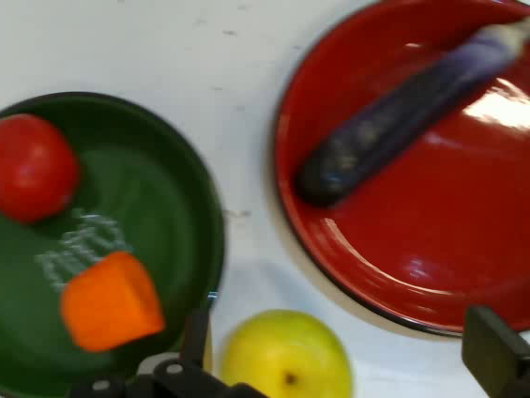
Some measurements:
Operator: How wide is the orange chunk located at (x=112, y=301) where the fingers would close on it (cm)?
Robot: I'd say 6.5 cm.
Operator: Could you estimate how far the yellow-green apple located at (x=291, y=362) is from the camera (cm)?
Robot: It's 33.8 cm away.
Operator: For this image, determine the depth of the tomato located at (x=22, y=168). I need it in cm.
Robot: Depth: 37.3 cm.
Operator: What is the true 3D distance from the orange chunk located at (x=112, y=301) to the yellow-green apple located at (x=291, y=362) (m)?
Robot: Around 0.116 m.
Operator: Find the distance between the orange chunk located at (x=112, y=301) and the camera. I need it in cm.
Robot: Maybe 35.3 cm.
